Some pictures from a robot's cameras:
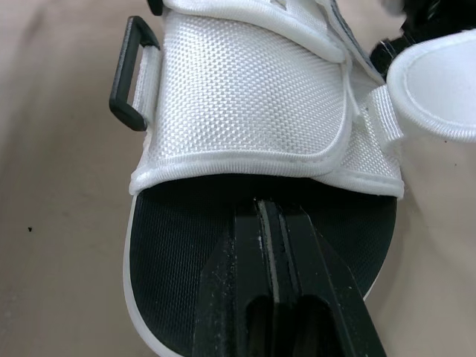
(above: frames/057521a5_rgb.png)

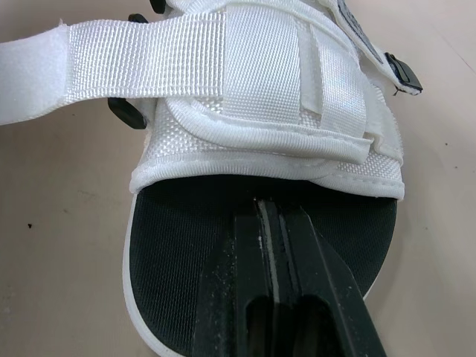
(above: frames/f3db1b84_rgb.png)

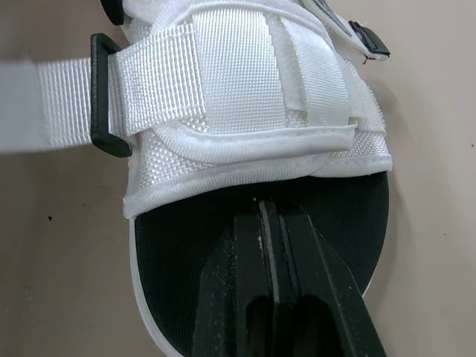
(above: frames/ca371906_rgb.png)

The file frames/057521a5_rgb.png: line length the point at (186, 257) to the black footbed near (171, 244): 7 mm
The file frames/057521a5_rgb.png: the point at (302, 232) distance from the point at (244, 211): 15 mm
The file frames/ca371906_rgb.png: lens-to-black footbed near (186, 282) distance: 87 mm
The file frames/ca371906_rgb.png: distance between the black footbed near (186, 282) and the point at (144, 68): 64 mm
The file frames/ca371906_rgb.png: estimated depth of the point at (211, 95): 83 mm
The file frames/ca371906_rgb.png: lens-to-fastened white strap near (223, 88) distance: 84 mm
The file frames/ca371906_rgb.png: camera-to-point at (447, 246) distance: 114 mm
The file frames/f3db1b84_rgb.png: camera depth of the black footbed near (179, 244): 89 mm
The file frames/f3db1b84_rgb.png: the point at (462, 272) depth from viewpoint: 112 mm
